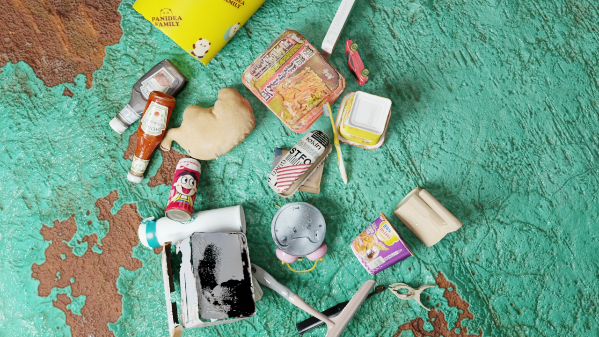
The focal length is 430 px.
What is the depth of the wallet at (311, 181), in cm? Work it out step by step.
Edges: (271, 163), (322, 179)
Physical size across the line of sight ≈ 11.7 cm
Apparent size = √((322 − 271)² + (179 − 163)²) = 53 px
Distance from the camera = focal length × physical size ÷ apparent size = 430 × 11.7 ÷ 53 = 94.9 cm
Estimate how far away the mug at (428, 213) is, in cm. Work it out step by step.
Edges: (405, 195), (445, 235)
Physical size across the line of sight ≈ 11.8 cm
Apparent size = √((445 − 405)² + (235 − 195)²) = 57 px
Distance from the camera = focal length × physical size ÷ apparent size = 430 × 11.8 ÷ 57 = 89.0 cm
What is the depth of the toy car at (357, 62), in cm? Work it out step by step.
Edges: (346, 39), (365, 83)
Physical size across the line of sight ≈ 10.7 cm
Apparent size = √((365 − 346)² + (83 − 39)²) = 48 px
Distance from the camera = focal length × physical size ÷ apparent size = 430 × 10.7 ÷ 48 = 95.9 cm
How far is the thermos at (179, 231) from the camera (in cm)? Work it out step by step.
Edges: (137, 234), (245, 218)
Physical size across the line of sight ≈ 23.6 cm
Apparent size = √((245 − 137)² + (234 − 218)²) = 109 px
Distance from the camera = focal length × physical size ÷ apparent size = 430 × 23.6 ÷ 109 = 93.1 cm
